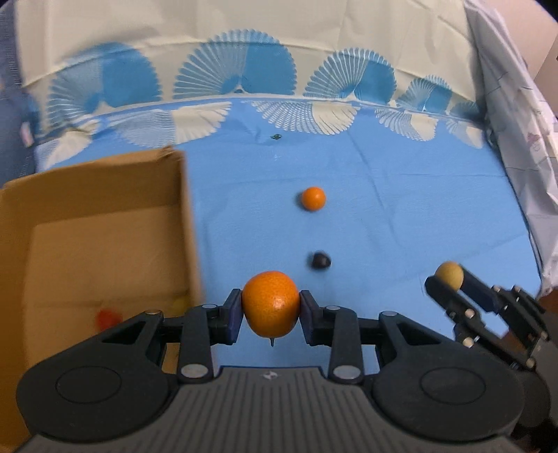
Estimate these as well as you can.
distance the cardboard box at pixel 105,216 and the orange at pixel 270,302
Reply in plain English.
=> They're about 31.1 cm apart.
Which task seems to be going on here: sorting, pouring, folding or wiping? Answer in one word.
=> Sorting
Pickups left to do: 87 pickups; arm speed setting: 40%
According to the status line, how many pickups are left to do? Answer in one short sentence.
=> There are 87 pickups left to do.
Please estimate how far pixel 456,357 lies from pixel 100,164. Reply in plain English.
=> It's about 33.6 cm.
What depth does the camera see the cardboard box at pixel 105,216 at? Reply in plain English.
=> About 31.6 cm from the camera.
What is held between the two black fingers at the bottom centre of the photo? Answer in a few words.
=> a round orange object
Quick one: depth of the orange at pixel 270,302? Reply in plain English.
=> Roughly 12.6 cm.
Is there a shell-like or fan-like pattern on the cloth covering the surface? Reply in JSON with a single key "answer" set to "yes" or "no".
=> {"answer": "yes"}
